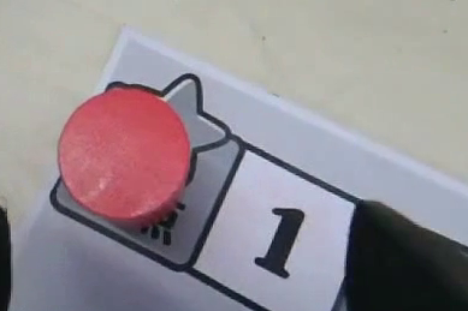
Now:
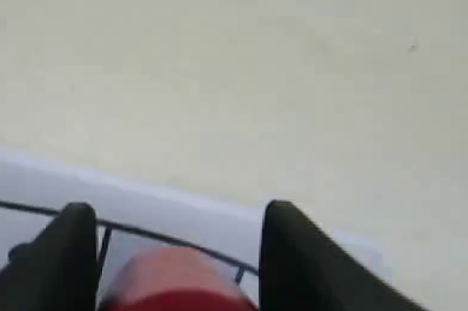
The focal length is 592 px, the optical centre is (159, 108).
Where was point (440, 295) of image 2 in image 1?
out of view
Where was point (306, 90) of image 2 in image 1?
out of view
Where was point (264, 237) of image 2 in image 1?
on the gripper
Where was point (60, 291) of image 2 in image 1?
on the gripper
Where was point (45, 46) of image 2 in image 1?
out of view
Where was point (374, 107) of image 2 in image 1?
out of view
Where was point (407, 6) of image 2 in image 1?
out of view
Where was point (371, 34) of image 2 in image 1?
out of view
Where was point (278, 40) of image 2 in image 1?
out of view
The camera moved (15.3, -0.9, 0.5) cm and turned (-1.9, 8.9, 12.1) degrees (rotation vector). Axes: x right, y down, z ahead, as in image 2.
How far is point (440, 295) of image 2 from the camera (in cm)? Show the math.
Match in image 1: out of view, so can't triangulate
Estimated depth ≈ 22.3 cm
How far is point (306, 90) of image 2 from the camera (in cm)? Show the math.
Match in image 1: out of view, so can't triangulate
Estimated depth ≈ 23.1 cm
